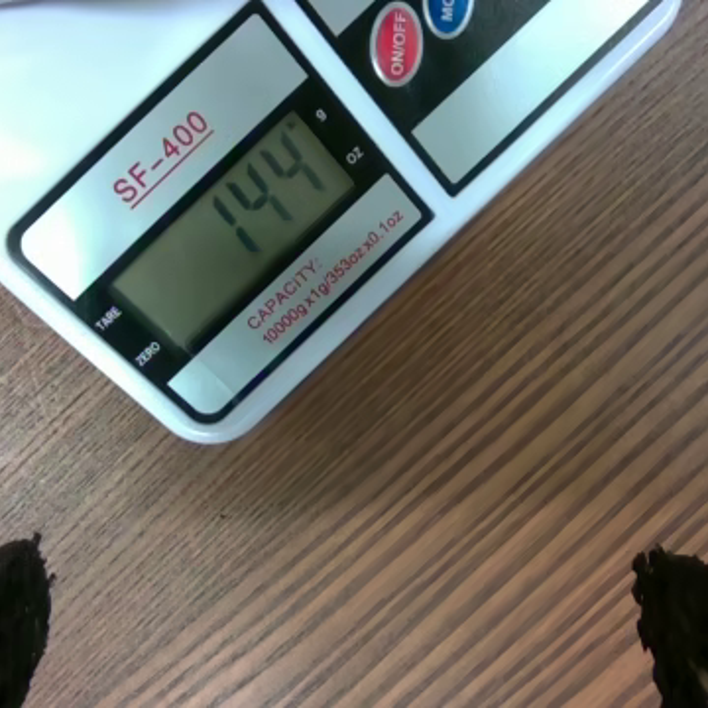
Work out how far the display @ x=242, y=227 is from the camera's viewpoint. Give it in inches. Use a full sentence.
Measured from the camera, the display @ x=242, y=227 is 5.1 inches away.
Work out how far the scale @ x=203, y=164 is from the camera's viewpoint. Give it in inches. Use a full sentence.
Measured from the camera, the scale @ x=203, y=164 is 4.9 inches away.
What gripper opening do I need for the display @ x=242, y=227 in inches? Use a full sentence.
For the display @ x=242, y=227, the width is 0.8 inches.
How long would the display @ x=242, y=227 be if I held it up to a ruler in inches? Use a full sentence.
End to end, the display @ x=242, y=227 spans about 2.0 inches.
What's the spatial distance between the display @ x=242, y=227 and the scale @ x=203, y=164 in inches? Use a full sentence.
From the display @ x=242, y=227 to the scale @ x=203, y=164 it is 0.6 inches.
